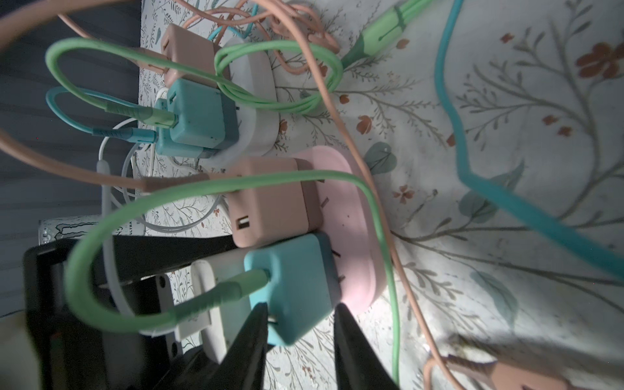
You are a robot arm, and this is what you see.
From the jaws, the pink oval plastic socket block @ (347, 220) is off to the right as seen in the photo.
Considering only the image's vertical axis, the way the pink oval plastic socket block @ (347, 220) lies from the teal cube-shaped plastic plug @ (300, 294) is up.
